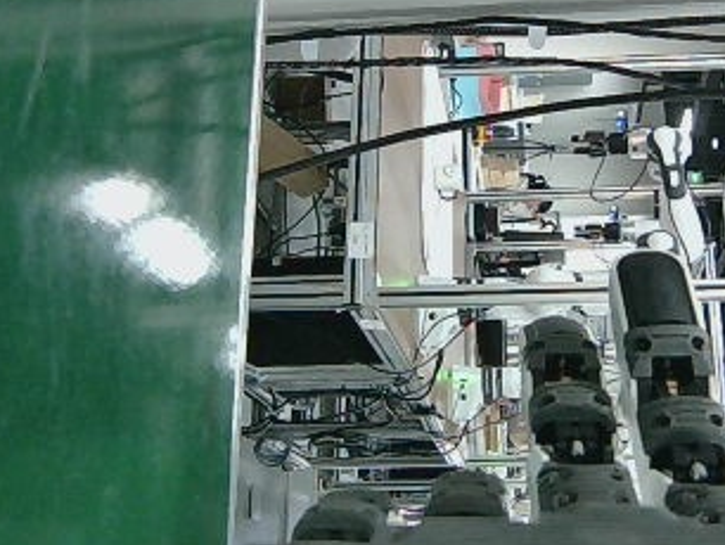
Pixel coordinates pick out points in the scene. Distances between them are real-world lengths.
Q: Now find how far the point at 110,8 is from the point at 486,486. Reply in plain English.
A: The real-world distance between the point at 486,486 and the point at 110,8 is approximately 12.6 cm.
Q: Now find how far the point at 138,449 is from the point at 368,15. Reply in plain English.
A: The real-world distance between the point at 368,15 and the point at 138,449 is approximately 28.1 cm.
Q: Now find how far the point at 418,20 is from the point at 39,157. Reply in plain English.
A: The real-world distance between the point at 39,157 and the point at 418,20 is approximately 30.4 cm.
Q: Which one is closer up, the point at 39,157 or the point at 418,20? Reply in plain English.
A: Comparing the point at 39,157 with the point at 418,20, the nearer to the camera is the point at 39,157.
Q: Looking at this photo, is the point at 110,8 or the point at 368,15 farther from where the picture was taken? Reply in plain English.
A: Between the point at 368,15 and the point at 110,8, the one that lies farther from the camera is the point at 368,15.
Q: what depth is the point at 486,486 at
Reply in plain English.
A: The camera's distance to the point at 486,486 comes out to 16.3 cm.
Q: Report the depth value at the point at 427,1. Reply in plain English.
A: The point at 427,1 is at a depth of 46.5 cm.
